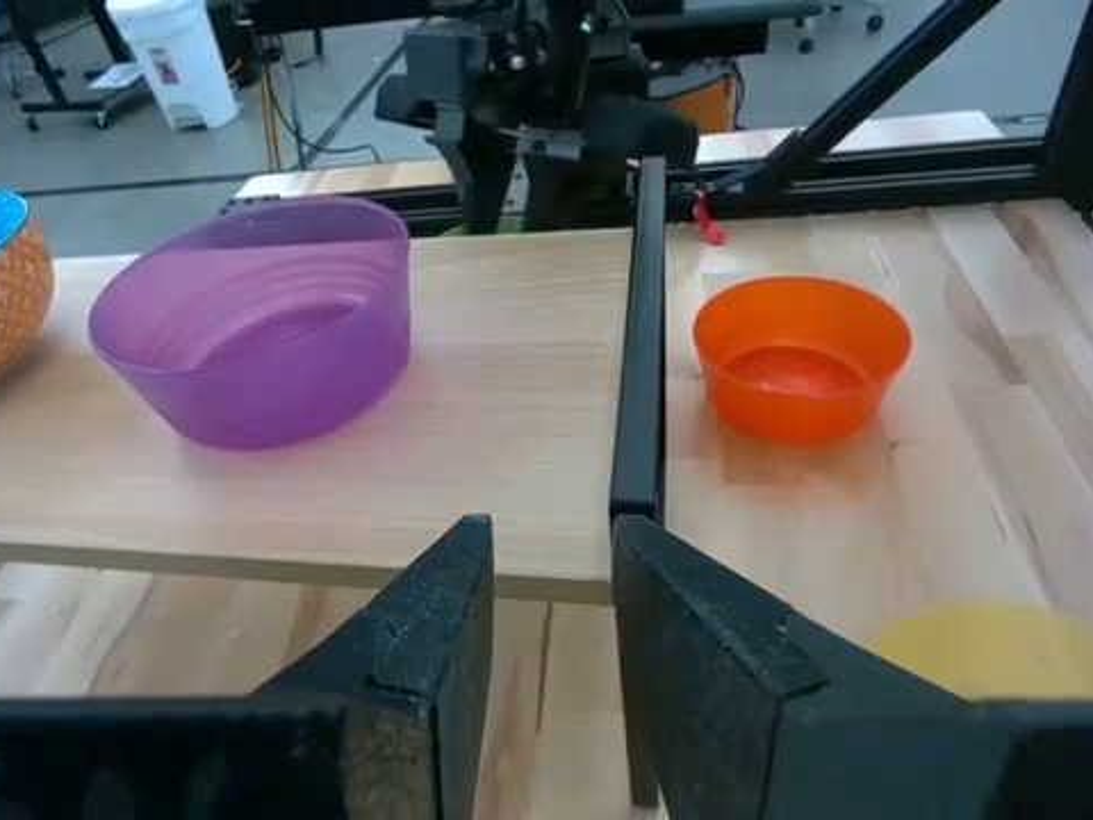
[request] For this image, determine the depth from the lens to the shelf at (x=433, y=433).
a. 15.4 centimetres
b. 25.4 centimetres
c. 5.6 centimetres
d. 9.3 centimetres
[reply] b
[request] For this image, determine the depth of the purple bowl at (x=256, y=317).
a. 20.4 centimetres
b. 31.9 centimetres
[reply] b
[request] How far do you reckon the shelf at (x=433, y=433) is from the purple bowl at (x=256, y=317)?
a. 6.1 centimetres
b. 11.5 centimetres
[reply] b
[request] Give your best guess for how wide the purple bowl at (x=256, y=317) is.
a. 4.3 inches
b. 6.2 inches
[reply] a
